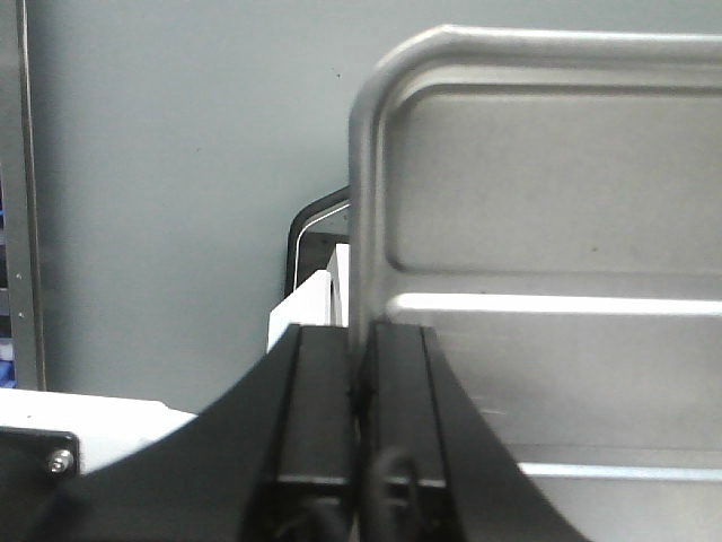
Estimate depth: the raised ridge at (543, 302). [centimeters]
12.2 centimeters
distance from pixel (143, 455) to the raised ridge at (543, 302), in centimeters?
8.7 centimeters
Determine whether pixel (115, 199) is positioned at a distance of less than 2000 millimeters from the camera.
yes
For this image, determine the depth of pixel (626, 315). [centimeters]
12.3 centimeters
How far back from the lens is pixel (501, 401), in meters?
0.129 meters
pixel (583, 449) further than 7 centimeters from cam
yes
